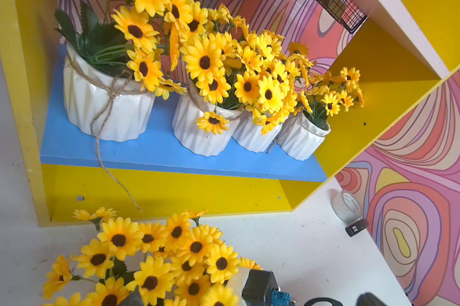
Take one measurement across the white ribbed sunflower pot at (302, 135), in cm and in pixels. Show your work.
True size ≈ 7.6 cm
Opposite edges: (287, 153), (311, 122)
Size in the image = √((311 − 287)² + (153 − 122)²) = 39 px
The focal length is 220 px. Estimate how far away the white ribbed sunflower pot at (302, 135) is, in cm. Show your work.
Depth = focal length × true size / size in the image = 220 × 7.6 / 39 = 42.9 cm
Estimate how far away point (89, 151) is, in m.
0.240
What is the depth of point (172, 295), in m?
0.208
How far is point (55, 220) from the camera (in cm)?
29.9
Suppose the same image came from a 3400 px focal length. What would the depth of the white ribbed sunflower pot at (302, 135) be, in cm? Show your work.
Depth = focal length × true size / size in the image = 3400 × 7.6 / 39 = 662.6 cm
